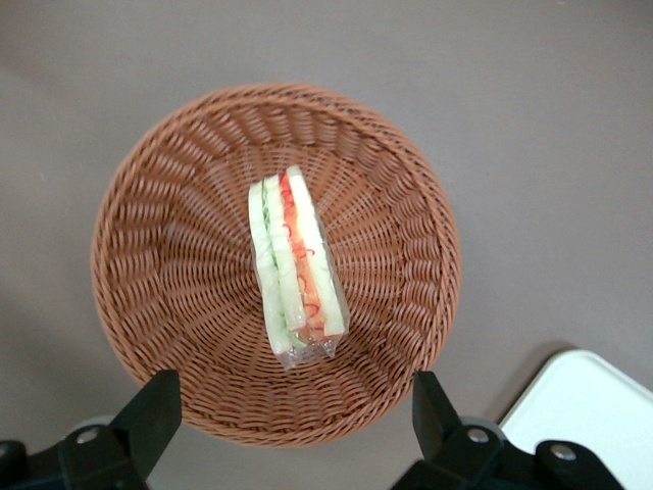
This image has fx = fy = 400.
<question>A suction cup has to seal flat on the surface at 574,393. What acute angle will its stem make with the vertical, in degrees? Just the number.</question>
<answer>0</answer>
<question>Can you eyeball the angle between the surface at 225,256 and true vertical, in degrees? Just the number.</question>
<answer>85</answer>
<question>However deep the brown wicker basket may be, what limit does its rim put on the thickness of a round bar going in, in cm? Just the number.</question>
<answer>27.1</answer>
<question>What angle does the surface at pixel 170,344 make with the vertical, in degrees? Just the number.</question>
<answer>30</answer>
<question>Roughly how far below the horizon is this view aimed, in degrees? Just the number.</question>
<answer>84</answer>
